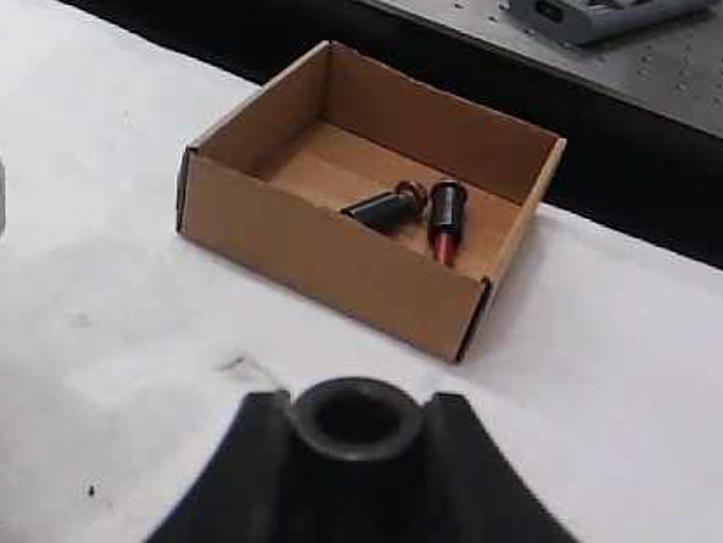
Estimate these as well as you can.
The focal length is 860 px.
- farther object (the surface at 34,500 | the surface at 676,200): surface at 676,200
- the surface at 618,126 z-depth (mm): 522
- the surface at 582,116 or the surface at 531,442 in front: surface at 531,442
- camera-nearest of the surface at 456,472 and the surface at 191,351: surface at 456,472
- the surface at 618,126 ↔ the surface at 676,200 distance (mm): 59
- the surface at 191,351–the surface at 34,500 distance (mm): 89
